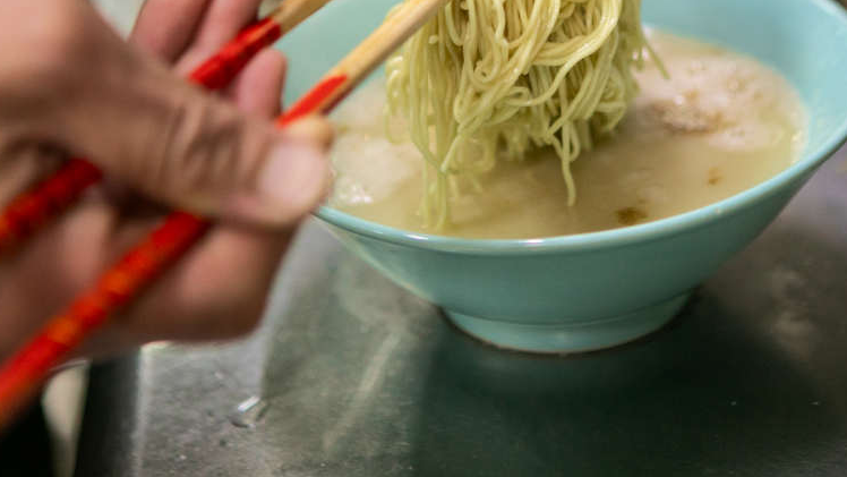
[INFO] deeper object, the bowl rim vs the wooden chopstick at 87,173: the bowl rim
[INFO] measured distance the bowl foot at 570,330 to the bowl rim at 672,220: 8.6 cm
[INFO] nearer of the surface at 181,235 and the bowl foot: the surface at 181,235
